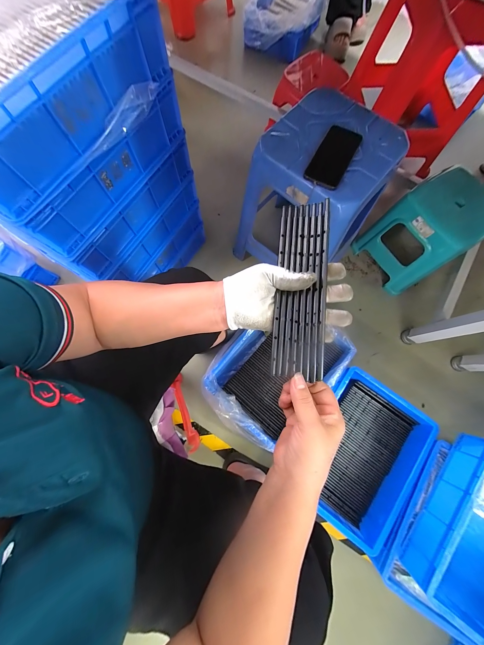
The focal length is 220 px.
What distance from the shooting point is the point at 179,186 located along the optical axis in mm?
580

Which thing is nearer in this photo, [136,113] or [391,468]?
[136,113]

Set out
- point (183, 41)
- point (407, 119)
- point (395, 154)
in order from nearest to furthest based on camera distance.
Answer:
point (395, 154)
point (407, 119)
point (183, 41)

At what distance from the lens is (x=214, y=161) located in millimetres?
913

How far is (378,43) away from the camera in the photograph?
797 mm

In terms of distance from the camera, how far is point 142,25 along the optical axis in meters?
0.33

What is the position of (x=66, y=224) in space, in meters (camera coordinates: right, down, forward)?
(-0.320, -0.178, 0.401)

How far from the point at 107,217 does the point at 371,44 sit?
115.5 centimetres

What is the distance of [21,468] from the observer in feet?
0.47

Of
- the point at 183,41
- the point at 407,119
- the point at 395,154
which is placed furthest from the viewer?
the point at 183,41

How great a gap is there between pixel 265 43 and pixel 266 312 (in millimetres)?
1496

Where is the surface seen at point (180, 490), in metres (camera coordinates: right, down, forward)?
(-0.107, 0.293, 0.383)

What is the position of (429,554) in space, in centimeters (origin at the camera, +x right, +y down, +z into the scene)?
(46.2, 57.1, 54.1)

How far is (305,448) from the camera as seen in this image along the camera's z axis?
0.22m

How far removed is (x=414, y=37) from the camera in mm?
644

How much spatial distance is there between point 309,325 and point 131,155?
1.565 feet

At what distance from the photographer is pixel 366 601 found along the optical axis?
661 millimetres

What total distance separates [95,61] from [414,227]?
831 mm

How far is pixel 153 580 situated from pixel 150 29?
80.0 cm

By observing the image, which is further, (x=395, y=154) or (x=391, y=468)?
(x=391, y=468)

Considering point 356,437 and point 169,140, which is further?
point 356,437

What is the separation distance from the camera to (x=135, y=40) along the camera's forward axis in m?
0.33

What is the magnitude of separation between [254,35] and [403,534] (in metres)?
2.00
